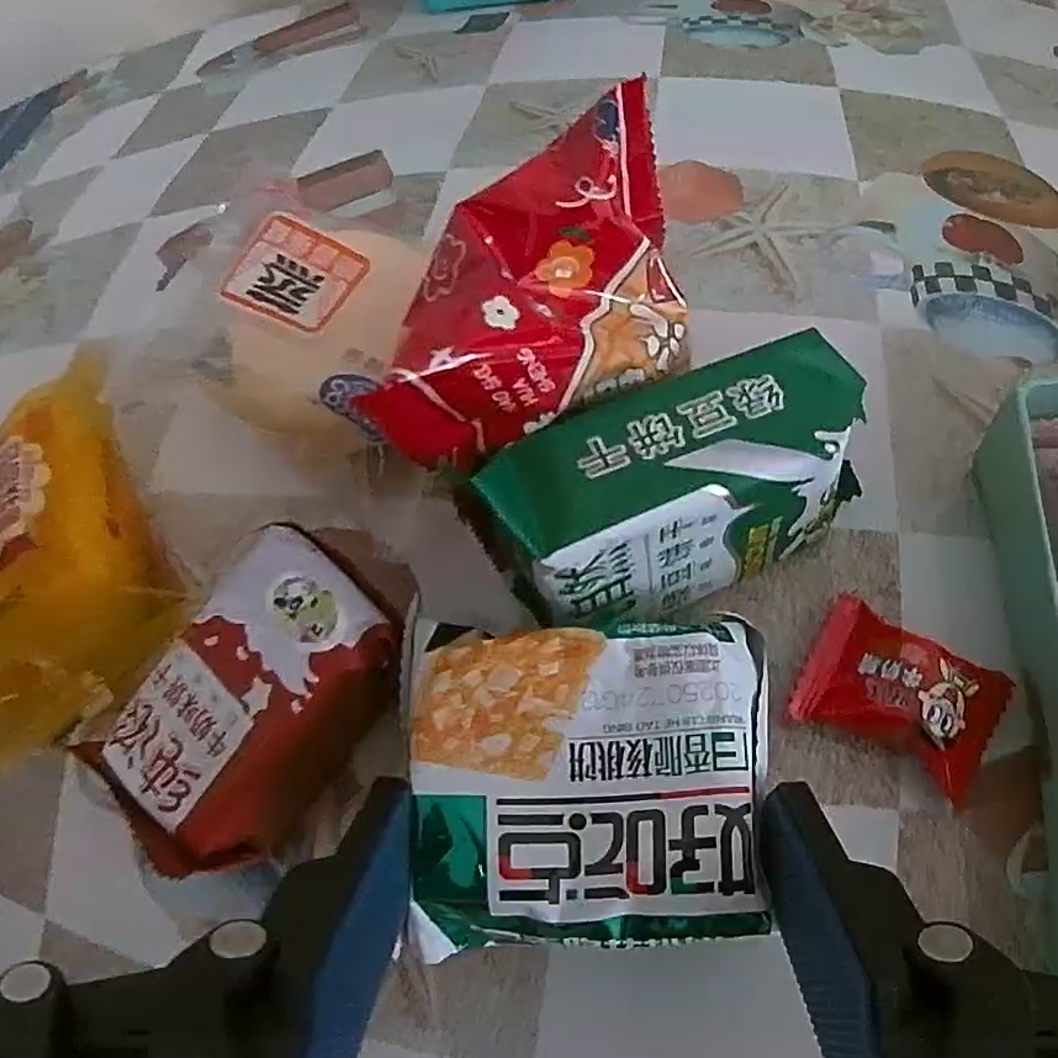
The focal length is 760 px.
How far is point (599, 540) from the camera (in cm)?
12.1
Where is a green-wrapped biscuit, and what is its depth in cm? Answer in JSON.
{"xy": [585, 773], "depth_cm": 11.8}
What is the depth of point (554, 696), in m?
0.12
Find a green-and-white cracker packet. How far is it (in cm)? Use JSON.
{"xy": [675, 490], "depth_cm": 12.3}
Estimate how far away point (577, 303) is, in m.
0.13
